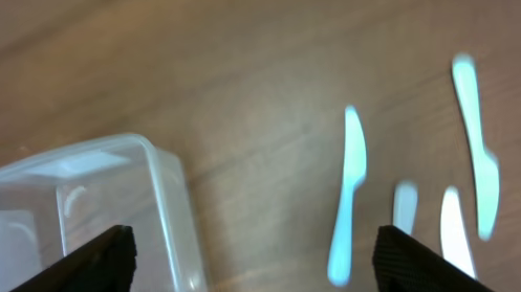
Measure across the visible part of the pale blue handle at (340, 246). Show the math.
Real span ≈ 9.8 cm
Edges: (338, 286), (344, 186)
Span in the image = √((344 - 338)² + (286 - 186)²) = 100 px
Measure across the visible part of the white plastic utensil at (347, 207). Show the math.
Real span ≈ 16.9 cm
Edges: (339, 286), (358, 118)
Span in the image = √((358 - 339)² + (286 - 118)²) = 169 px
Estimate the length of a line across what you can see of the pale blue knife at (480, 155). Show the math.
Real span ≈ 17.4 cm
Edges: (464, 55), (493, 230)
Span in the image = √((493 - 464)² + (230 - 55)²) = 177 px
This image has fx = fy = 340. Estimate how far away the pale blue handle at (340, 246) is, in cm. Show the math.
Distance from the camera = focal length × real span / span in the image = 340 × 9.8 / 100 = 33.3 cm
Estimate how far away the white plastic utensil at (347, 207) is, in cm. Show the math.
Distance from the camera = focal length × real span / span in the image = 340 × 16.9 / 169 = 34.0 cm
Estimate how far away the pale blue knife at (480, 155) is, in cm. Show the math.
Distance from the camera = focal length × real span / span in the image = 340 × 17.4 / 177 = 33.4 cm
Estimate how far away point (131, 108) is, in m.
0.410
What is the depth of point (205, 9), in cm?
41.4
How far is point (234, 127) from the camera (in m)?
0.382
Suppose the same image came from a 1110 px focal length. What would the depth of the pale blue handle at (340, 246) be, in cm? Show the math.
Distance from the camera = focal length × real span / span in the image = 1110 × 9.8 / 100 = 108.8 cm
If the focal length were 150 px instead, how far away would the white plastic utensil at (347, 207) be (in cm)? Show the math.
Distance from the camera = focal length × real span / span in the image = 150 × 16.9 / 169 = 15.0 cm
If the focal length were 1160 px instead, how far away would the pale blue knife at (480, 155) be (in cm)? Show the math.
Distance from the camera = focal length × real span / span in the image = 1160 × 17.4 / 177 = 114.0 cm
